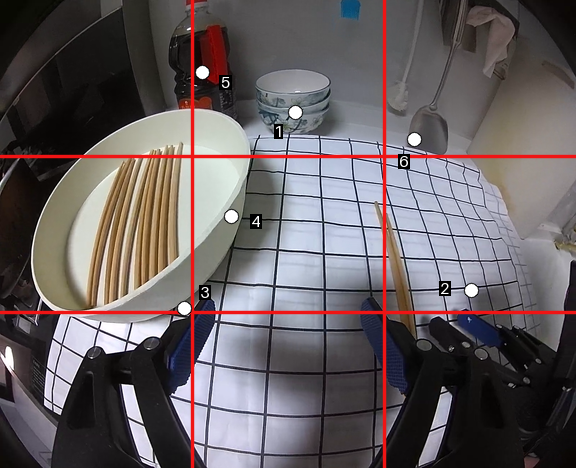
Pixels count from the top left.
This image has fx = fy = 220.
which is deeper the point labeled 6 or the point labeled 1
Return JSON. {"answer": "point labeled 6"}
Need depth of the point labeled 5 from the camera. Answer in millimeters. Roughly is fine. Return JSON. {"answer_mm": 244}
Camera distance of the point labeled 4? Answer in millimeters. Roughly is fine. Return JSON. {"answer_mm": 163}
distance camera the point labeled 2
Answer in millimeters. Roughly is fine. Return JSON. {"answer_mm": 206}
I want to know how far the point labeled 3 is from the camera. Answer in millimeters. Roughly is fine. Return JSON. {"answer_mm": 187}
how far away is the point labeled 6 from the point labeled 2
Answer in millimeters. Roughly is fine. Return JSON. {"answer_mm": 275}
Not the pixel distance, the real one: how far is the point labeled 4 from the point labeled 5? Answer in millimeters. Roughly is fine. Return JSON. {"answer_mm": 264}
